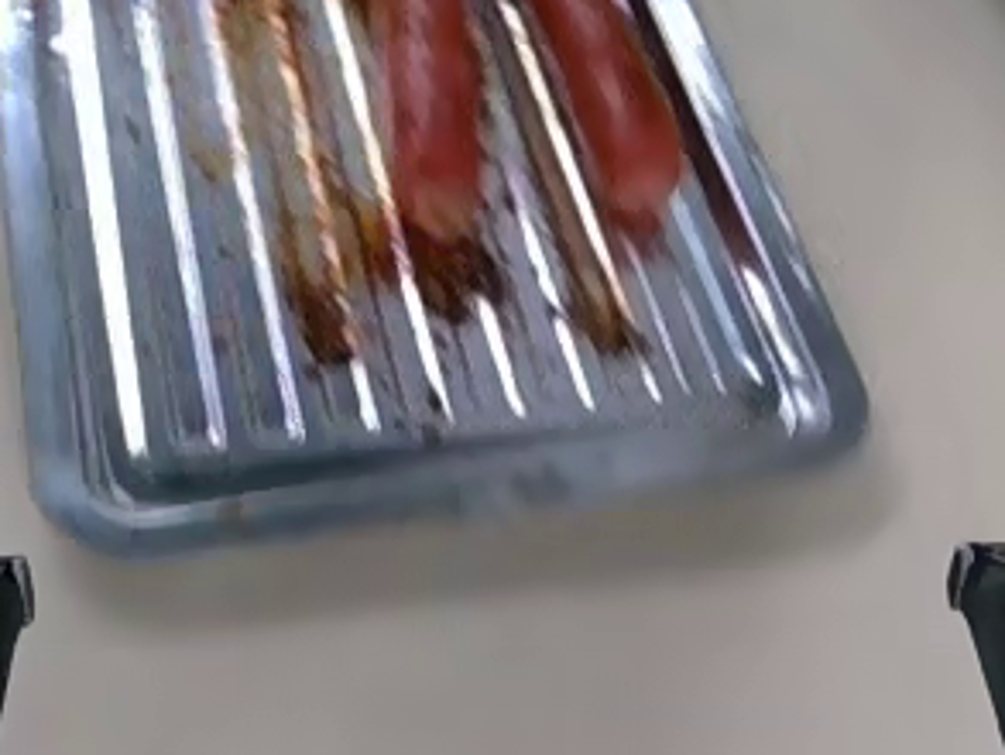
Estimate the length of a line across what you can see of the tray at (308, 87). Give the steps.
Actual size ≈ 14.1 cm
Edge pixels: (3, 118), (709, 47)
Apparent size = sqrt((709 - 3)^2 + (118 - 47)^2) = 710 px
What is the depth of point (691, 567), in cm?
22.1
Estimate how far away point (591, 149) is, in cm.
25.8
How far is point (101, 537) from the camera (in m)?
0.201
